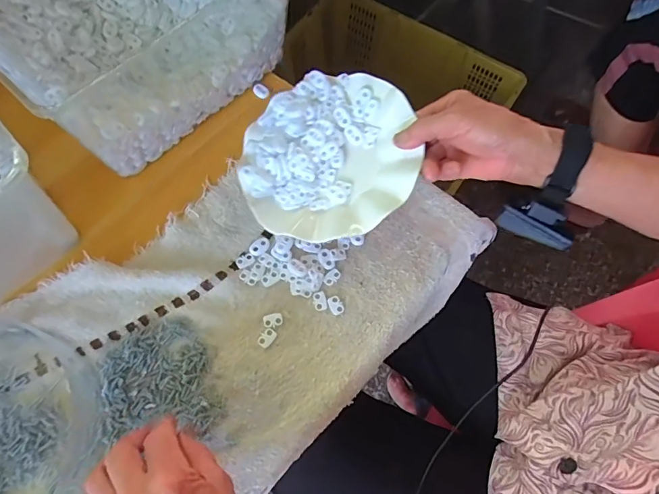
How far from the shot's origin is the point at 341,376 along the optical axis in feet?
1.280

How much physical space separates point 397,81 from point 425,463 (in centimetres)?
87.6

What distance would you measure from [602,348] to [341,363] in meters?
0.290

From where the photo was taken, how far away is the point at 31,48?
45.2 centimetres

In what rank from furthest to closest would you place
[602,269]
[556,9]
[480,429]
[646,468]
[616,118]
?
1. [556,9]
2. [602,269]
3. [616,118]
4. [480,429]
5. [646,468]

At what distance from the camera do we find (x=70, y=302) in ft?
1.349

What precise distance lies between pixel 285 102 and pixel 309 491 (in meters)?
0.409

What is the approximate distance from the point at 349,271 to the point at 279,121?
0.569ft

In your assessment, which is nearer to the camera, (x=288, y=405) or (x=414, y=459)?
(x=288, y=405)

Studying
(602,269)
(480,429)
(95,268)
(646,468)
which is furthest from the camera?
(602,269)

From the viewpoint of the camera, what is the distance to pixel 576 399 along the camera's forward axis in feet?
1.265

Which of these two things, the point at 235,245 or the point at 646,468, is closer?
the point at 646,468

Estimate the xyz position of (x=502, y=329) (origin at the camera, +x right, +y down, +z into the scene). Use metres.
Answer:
(0.195, 0.094, 0.475)

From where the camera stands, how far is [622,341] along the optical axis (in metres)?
0.489

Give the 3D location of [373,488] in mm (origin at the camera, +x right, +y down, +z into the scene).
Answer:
(44, 247, 428)

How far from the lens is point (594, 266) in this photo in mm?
962

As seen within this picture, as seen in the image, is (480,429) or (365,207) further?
(480,429)

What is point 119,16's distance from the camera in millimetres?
508

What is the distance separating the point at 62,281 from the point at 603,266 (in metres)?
1.049

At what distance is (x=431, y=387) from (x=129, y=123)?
44.6cm

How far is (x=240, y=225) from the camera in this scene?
44.8 cm

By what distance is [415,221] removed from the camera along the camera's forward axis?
1.492ft

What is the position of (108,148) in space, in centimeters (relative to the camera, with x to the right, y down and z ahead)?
(-21.7, -9.7, 41.1)
